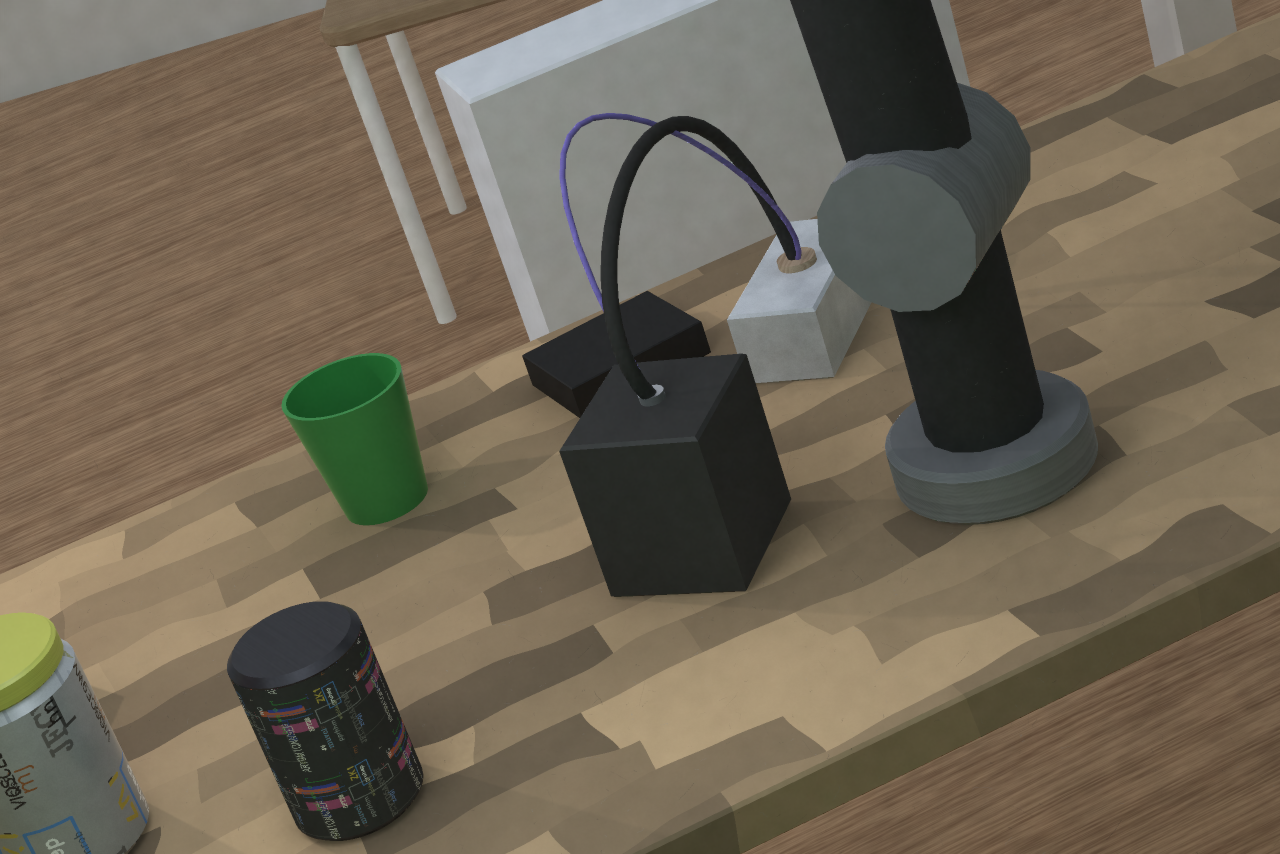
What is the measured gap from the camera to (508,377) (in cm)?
177.3

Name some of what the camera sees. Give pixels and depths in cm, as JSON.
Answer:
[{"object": "can", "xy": [326, 720], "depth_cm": 131.5}, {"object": "cup", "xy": [360, 435], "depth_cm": 160.4}]

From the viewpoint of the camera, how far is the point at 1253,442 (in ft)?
4.696

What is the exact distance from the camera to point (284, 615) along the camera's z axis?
135.5 cm

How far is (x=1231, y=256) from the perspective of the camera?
1.622 meters

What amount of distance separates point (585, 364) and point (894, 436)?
28.8cm

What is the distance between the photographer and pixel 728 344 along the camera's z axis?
5.641 feet

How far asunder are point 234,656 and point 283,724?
0.047 metres

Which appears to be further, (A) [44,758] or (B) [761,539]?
(B) [761,539]

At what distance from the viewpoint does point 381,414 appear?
160.5cm

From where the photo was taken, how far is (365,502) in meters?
1.635

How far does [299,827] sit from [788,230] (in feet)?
1.695

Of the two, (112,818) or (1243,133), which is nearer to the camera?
(112,818)

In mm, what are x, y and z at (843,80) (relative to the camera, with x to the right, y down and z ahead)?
(107, -182, 1340)

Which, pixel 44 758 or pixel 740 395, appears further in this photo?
pixel 740 395

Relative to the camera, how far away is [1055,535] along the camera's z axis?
4.622ft

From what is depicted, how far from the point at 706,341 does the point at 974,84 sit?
7.131 ft

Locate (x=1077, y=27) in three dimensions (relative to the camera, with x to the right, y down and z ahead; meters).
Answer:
(0.663, -0.605, 3.860)
